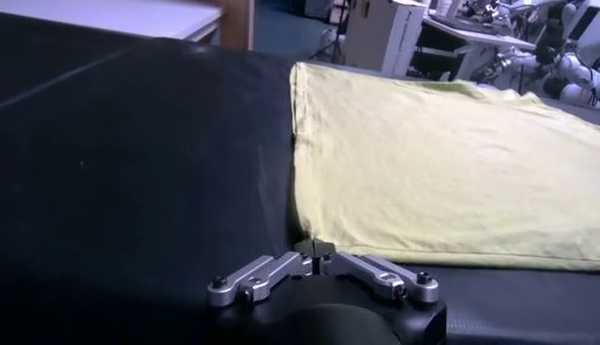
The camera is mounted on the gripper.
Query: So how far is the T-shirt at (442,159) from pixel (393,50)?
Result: ~99 cm
